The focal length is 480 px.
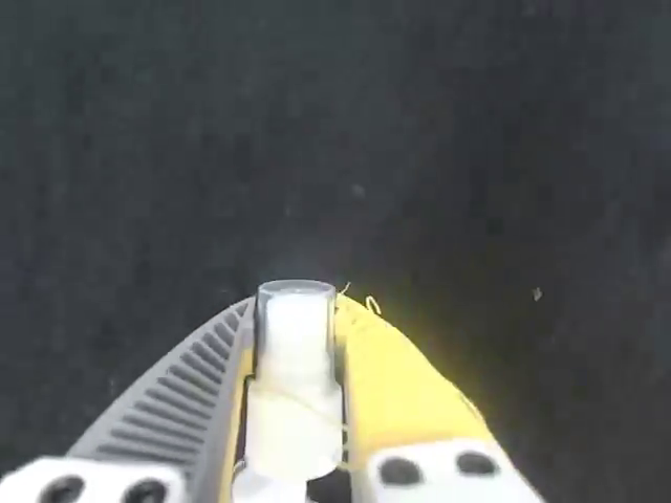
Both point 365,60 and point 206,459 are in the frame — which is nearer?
point 206,459

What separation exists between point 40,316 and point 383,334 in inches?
3.38

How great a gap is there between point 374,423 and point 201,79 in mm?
86

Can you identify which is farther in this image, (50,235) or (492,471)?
(50,235)

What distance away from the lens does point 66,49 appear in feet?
0.355

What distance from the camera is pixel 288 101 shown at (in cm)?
11.8

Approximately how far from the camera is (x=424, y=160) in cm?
13.0

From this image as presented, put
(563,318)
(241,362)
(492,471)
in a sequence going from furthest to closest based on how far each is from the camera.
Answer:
1. (563,318)
2. (241,362)
3. (492,471)

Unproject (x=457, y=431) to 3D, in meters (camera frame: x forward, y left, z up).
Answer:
(0.086, -0.024, -0.033)

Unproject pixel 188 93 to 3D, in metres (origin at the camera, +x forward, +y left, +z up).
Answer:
(0.114, 0.032, 0.037)

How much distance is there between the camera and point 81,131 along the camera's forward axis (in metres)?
0.111

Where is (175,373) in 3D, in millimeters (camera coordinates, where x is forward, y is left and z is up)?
(100, 31, -26)

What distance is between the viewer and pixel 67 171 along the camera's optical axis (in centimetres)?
11.2

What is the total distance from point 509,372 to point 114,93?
135 millimetres

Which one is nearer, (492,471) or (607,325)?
(492,471)

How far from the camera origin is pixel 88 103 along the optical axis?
0.111 m

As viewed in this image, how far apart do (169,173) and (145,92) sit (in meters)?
0.019

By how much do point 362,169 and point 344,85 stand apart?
2.1cm

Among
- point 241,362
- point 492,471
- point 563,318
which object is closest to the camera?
point 492,471

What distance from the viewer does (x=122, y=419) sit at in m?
0.089

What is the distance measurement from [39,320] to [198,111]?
66 mm

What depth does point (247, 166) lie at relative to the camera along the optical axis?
11.9 cm

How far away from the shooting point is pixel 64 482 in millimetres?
70
